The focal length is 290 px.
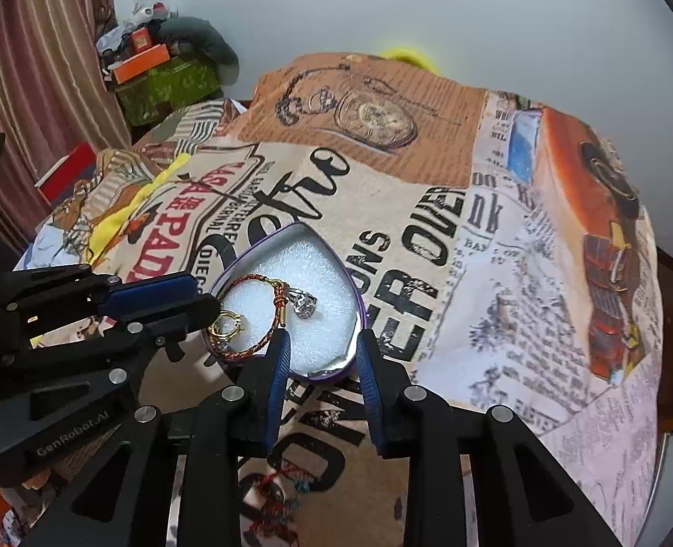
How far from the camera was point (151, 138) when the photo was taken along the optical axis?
81.0 cm

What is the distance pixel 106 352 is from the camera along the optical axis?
80 mm

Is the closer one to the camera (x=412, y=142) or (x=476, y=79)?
(x=412, y=142)

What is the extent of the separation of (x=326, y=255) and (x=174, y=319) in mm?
100

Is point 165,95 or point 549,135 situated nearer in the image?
point 549,135

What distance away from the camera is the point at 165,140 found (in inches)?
30.92

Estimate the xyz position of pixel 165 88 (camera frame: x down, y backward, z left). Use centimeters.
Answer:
(-90.5, -102.3, 82.2)

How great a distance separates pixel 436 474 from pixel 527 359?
148mm

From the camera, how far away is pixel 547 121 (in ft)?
1.272

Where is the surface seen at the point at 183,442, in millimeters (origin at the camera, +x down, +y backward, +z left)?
(45, -59, 39)

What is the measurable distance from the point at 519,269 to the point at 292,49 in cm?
142.1

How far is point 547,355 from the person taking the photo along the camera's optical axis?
162mm

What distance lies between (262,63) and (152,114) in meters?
0.633

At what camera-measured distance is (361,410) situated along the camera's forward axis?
15.1 cm

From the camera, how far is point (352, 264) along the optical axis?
209 mm

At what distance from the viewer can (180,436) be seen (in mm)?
59

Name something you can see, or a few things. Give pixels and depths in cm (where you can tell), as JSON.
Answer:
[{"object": "silver ring", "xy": [304, 305]}, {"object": "bedspread", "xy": [492, 257], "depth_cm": 22.1}, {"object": "purple heart-shaped tin", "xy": [358, 307], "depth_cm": 16.6}, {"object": "red-and-gold cord bracelet", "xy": [253, 351]}, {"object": "grey cushion", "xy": [201, 36], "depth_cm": 94.6}, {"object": "gold ring", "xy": [227, 326]}]

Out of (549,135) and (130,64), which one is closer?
(549,135)
